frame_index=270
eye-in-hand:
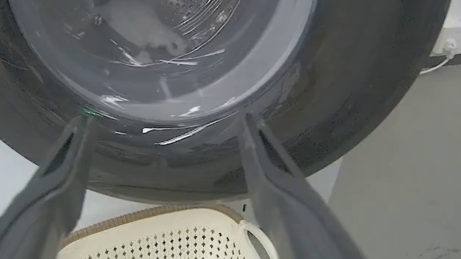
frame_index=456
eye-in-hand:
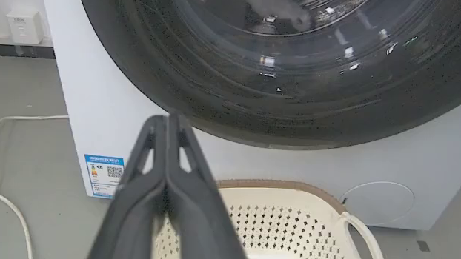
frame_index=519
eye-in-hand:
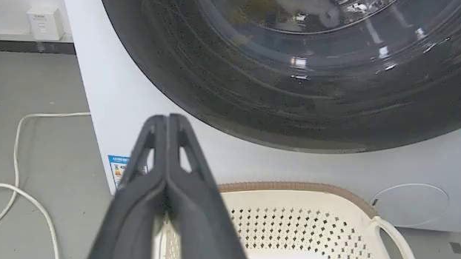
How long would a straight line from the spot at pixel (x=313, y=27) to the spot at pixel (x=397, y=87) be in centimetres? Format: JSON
{"estimate_cm": 12.4}
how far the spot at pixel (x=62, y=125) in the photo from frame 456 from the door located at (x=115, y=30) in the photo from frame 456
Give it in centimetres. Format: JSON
{"estimate_cm": 53.3}
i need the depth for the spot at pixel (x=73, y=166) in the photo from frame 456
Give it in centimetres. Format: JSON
{"estimate_cm": 75.8}
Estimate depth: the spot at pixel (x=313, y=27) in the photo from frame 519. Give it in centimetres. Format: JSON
{"estimate_cm": 47.9}
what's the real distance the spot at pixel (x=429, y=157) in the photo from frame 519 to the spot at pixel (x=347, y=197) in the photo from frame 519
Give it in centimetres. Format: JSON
{"estimate_cm": 12.9}
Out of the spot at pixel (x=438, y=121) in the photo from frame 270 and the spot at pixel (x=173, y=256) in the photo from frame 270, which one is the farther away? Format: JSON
{"estimate": "spot at pixel (x=438, y=121) in the photo from frame 270"}
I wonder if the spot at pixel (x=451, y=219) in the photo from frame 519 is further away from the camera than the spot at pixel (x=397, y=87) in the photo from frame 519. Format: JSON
{"estimate": true}
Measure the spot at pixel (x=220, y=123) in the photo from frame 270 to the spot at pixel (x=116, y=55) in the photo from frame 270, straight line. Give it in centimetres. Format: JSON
{"estimate_cm": 16.4}
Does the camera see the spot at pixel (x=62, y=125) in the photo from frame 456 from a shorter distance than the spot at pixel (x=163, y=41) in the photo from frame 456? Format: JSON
{"estimate": false}
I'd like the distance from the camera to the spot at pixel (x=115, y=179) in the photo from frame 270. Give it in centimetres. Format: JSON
{"estimate_cm": 44.1}
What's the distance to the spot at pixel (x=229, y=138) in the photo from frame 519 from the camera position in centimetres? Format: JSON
{"estimate_cm": 55.9}
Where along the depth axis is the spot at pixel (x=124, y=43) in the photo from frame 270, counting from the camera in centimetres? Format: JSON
{"estimate_cm": 45.7}
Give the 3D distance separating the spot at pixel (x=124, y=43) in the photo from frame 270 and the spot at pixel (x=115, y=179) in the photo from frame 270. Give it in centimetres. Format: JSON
{"estimate_cm": 17.8}
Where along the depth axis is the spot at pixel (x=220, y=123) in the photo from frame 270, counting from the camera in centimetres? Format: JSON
{"estimate_cm": 47.3}
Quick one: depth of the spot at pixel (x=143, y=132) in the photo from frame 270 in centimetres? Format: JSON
{"estimate_cm": 45.8}
